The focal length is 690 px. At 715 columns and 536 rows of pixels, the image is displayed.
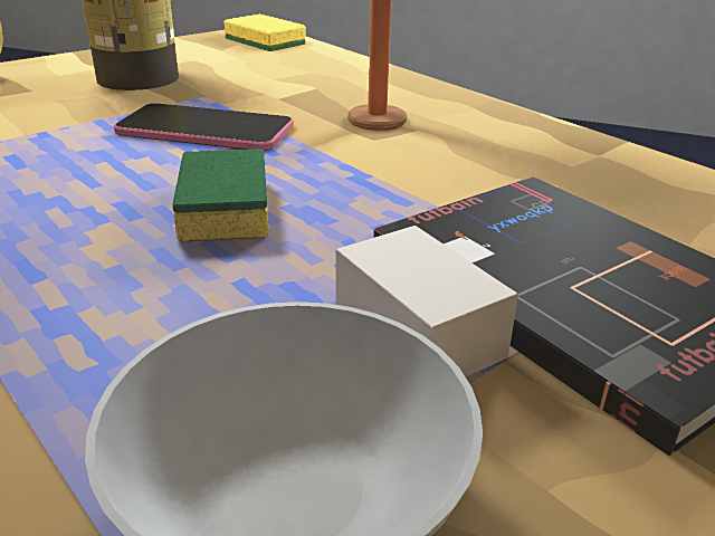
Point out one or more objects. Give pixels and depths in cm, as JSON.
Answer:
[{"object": "sponge", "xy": [221, 195], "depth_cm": 44.9}, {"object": "book", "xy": [596, 302], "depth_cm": 37.1}, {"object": "block", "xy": [430, 295], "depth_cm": 33.1}, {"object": "phone", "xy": [206, 126], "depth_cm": 61.5}]

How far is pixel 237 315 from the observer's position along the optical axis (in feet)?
1.00

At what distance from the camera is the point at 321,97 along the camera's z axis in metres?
0.72

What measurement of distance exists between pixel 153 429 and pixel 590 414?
0.19 metres

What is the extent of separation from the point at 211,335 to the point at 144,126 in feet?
1.21

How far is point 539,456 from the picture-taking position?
0.30 metres

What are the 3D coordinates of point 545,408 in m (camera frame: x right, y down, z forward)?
(0.088, 0.066, 0.324)

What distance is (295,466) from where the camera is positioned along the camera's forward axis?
0.936 feet

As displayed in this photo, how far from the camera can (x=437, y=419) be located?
0.910 feet

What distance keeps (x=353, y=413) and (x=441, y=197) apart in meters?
0.25

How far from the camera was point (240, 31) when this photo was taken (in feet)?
2.96

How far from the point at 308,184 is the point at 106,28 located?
325 mm

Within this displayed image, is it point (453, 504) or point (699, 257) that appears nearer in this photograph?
point (453, 504)

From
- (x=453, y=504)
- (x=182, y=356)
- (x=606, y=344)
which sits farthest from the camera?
(x=606, y=344)

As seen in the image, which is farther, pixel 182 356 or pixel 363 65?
pixel 363 65

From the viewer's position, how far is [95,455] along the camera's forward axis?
23.4 cm

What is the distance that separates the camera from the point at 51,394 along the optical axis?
32.6cm

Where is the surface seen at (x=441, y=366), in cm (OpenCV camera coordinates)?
(3.4, 4.0, 28.0)
